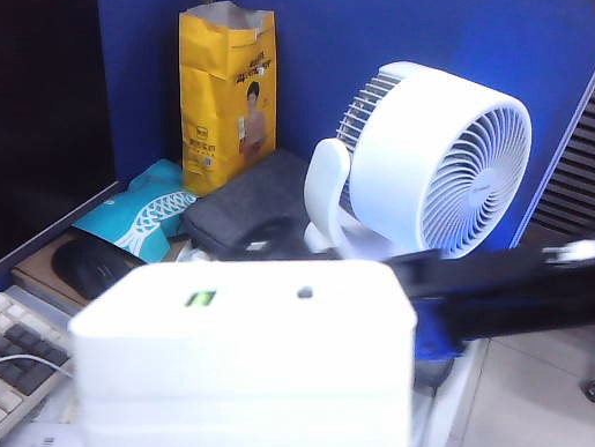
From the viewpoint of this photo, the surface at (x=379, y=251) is 68.4 cm away.
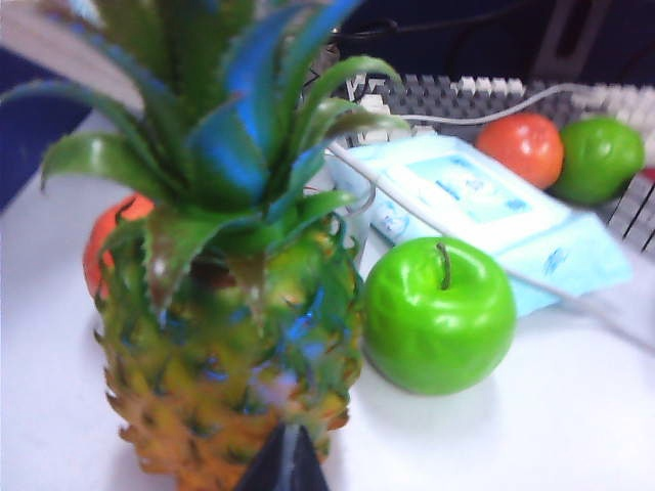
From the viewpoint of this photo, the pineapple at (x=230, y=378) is 14.5 cm away.
